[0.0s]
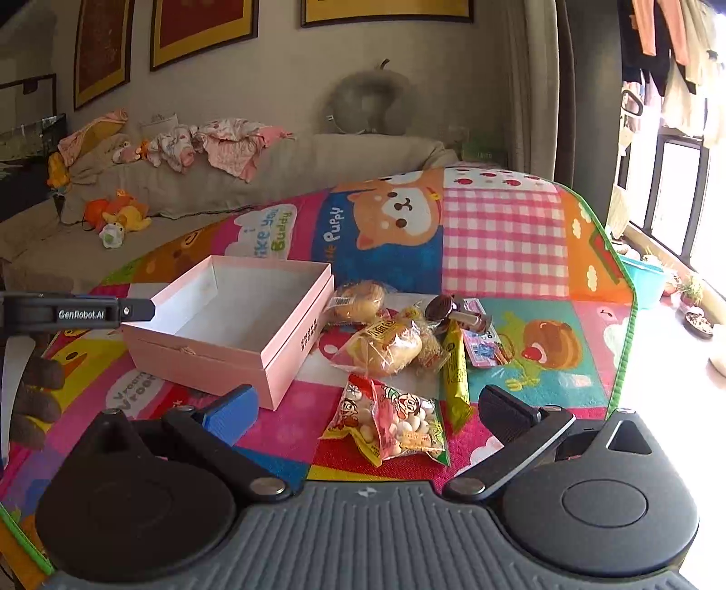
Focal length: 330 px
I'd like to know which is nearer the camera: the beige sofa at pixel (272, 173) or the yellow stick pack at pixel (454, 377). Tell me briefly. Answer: The yellow stick pack is closer.
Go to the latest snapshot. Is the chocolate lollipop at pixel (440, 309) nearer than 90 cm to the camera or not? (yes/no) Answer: Yes
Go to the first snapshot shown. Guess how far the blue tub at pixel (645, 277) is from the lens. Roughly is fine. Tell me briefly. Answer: I'd estimate 88 cm.
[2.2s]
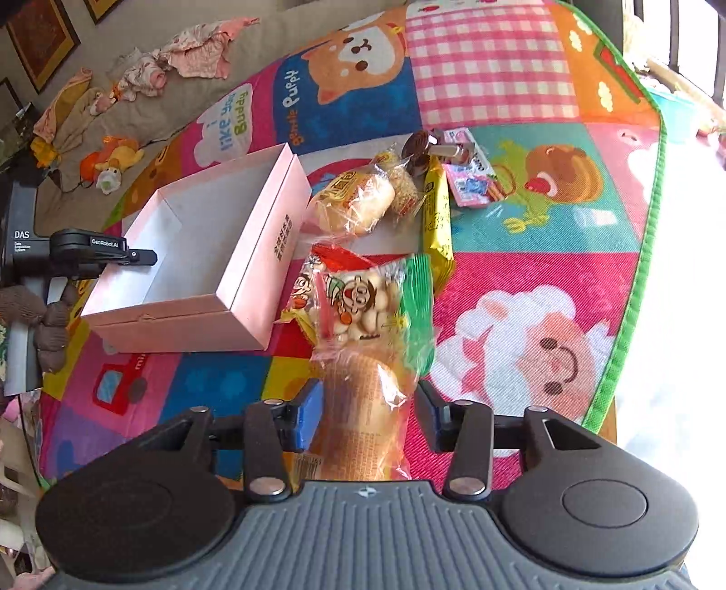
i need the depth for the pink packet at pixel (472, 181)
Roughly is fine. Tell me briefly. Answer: Depth: 27 cm.
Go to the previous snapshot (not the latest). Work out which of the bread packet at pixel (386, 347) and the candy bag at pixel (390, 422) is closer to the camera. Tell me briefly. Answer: The candy bag is in front.
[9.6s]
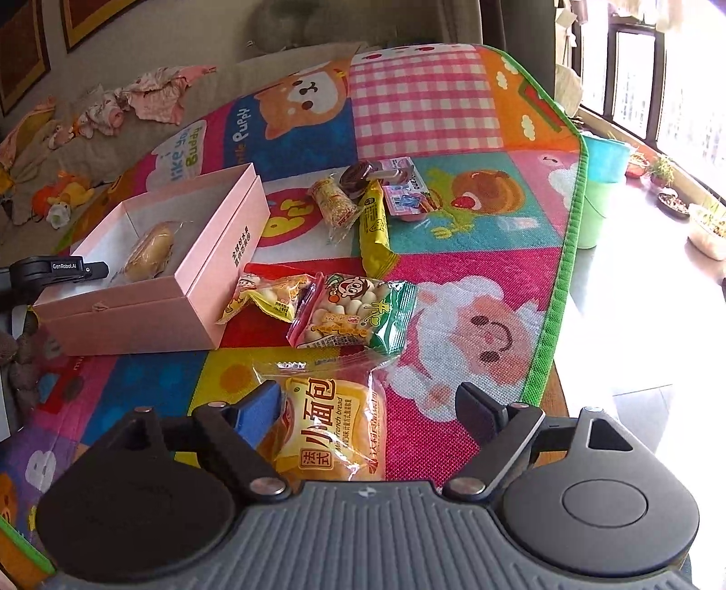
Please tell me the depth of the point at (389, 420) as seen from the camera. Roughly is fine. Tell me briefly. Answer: Close to 18 cm.
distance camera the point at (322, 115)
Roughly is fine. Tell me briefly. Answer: 42 cm from the camera.
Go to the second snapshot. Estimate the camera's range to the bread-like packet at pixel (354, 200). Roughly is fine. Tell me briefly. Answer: Its depth is about 26 cm.
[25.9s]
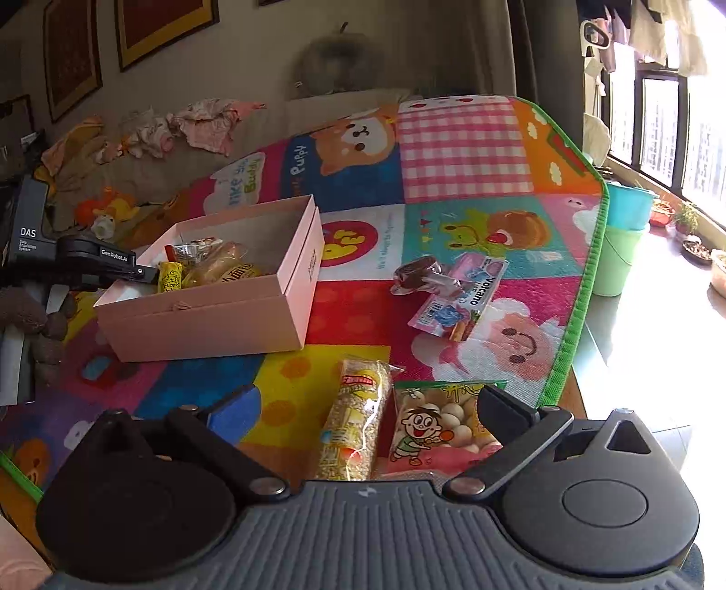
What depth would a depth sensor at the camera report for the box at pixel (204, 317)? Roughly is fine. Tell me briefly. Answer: The depth is 24 cm.
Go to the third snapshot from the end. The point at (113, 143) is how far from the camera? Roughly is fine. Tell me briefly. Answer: Roughly 104 cm.
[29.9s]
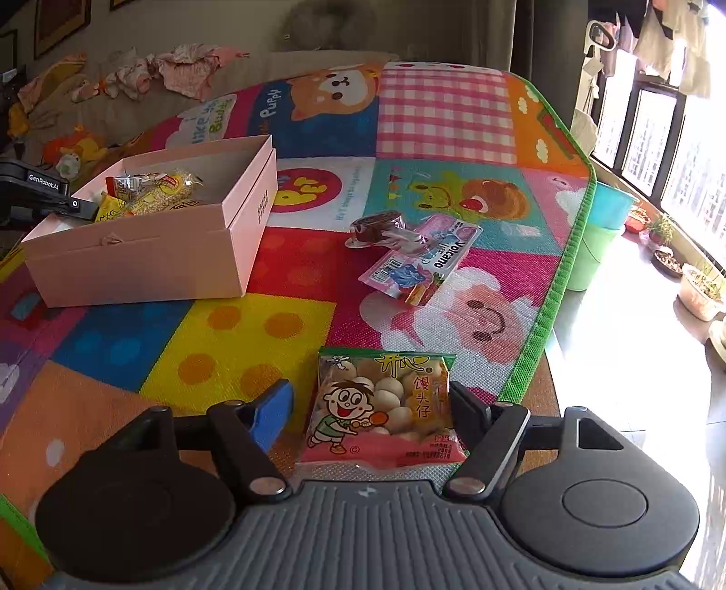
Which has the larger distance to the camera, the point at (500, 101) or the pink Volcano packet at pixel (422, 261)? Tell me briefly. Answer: Farther: the point at (500, 101)
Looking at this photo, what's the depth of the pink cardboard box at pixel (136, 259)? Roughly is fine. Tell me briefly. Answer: Close to 18 cm.
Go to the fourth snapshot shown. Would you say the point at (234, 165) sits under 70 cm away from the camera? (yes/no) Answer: Yes
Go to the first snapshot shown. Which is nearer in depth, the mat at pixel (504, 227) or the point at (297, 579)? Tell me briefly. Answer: The point at (297, 579), by the look of it.
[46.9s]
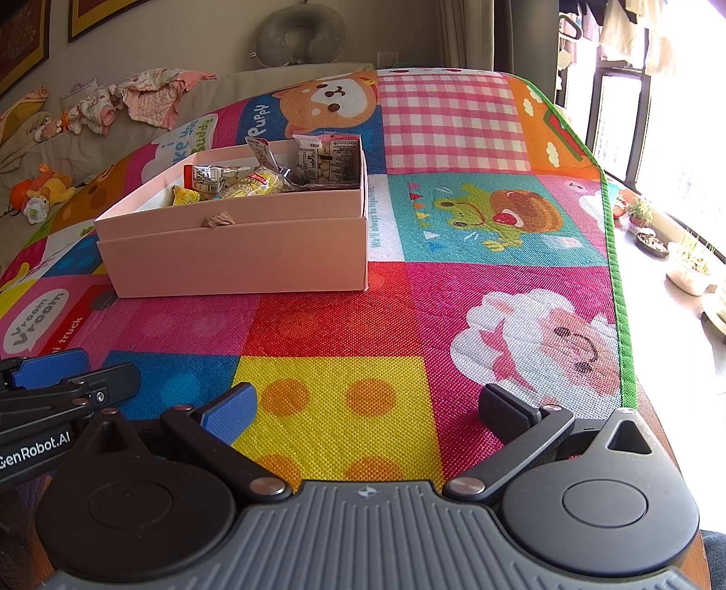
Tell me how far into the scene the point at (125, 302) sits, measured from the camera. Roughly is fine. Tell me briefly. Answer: The point at (125, 302) sits about 22 cm away.
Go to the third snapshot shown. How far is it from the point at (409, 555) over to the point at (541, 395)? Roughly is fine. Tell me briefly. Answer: Best guess: 17 cm.
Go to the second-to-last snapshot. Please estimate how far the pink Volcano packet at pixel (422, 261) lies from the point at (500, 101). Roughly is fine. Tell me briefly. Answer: It's about 38 cm.
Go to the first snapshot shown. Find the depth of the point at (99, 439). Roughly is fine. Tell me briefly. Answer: Somewhere near 6 cm.
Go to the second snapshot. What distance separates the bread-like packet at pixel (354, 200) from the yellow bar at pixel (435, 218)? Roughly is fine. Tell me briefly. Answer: Around 6 cm.
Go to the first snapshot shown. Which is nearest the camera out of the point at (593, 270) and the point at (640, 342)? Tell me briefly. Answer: The nearer one is the point at (640, 342).
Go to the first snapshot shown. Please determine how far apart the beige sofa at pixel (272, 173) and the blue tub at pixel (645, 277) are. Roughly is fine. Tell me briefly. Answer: Around 140 cm, point to point.
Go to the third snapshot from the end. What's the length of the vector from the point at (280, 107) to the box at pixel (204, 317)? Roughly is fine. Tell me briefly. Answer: Straight line: 112 cm.
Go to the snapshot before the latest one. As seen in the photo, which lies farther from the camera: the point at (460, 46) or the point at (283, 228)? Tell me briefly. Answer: The point at (460, 46) sits farther back.
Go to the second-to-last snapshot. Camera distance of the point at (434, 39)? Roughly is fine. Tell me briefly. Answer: Looks like 96 cm.
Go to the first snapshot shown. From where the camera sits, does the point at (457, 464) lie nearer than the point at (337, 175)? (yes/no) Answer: Yes
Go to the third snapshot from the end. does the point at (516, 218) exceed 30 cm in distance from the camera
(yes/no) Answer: Yes
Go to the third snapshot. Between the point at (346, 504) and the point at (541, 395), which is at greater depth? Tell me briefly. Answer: The more distant is the point at (541, 395).
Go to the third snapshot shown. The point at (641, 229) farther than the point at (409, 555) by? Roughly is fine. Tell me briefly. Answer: Depth difference is 112 cm.
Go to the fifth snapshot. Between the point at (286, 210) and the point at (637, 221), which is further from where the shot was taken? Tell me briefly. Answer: The more distant is the point at (637, 221).
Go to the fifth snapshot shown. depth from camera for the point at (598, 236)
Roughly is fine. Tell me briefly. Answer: Depth: 98 cm.
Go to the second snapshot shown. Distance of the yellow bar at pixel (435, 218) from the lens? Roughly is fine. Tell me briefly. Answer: I'd estimate 25 cm.
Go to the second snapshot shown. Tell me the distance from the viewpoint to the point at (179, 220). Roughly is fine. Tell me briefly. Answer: About 37 cm from the camera.
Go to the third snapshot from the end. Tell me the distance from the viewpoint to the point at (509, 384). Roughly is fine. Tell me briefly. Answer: That's 21 cm.
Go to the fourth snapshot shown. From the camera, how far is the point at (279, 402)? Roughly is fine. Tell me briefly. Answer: The point at (279, 402) sits about 22 cm away.
